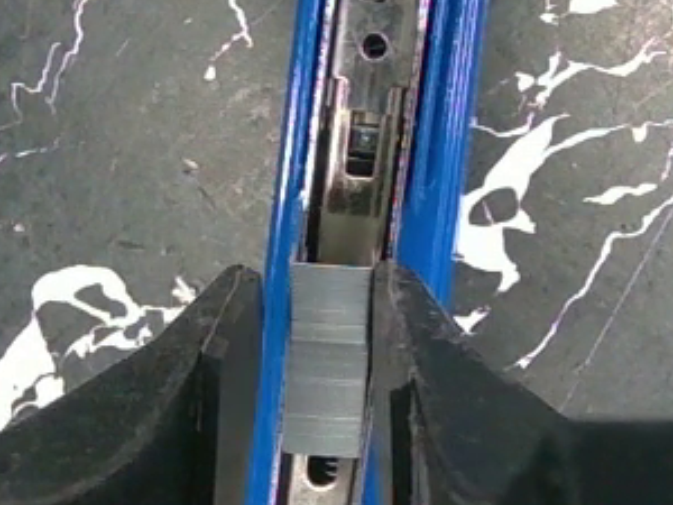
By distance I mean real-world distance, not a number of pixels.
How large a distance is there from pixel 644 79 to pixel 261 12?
0.228 feet

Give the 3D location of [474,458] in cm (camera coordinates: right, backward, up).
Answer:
(1.1, -7.7, -1.6)

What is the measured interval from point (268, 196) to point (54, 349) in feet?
0.186

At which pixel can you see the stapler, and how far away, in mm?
(431, 72), 148 mm

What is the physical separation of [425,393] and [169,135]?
0.339ft

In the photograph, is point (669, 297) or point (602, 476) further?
point (669, 297)

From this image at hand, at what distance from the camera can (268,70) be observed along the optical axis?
0.178 metres

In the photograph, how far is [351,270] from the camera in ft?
0.495

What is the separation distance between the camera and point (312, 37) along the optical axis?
0.481 feet

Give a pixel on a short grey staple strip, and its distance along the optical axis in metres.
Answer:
[326, 337], 0.153 metres

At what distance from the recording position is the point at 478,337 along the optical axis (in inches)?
7.38

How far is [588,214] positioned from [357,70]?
0.057m

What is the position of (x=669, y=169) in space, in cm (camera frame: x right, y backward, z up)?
(6.0, -17.2, 1.5)

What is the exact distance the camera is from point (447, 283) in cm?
18.1

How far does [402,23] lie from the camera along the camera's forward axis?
141mm

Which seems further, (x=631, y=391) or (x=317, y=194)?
(x=631, y=391)

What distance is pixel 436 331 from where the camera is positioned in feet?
0.375

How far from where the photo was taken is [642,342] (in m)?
0.182
